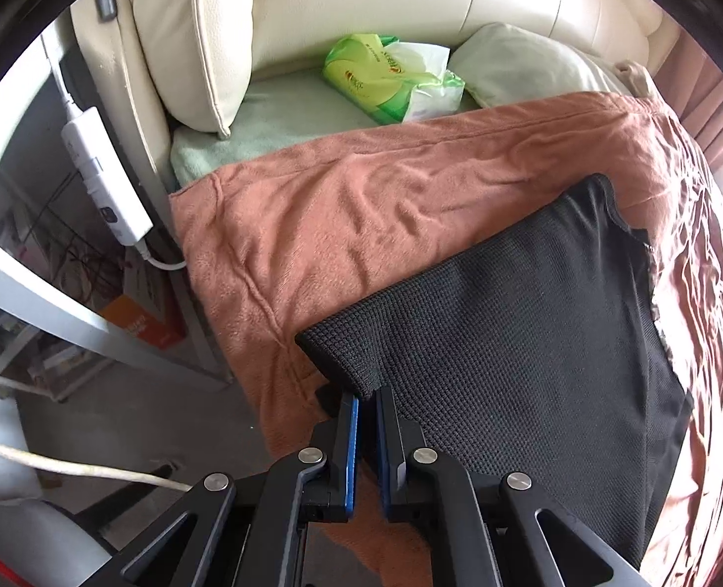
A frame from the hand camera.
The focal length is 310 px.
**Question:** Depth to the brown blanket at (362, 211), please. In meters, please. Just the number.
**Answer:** 0.195

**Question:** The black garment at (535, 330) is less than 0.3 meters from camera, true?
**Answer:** yep

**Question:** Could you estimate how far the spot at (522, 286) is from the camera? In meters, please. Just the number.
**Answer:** 0.167

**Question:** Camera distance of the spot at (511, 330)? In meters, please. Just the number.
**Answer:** 0.152

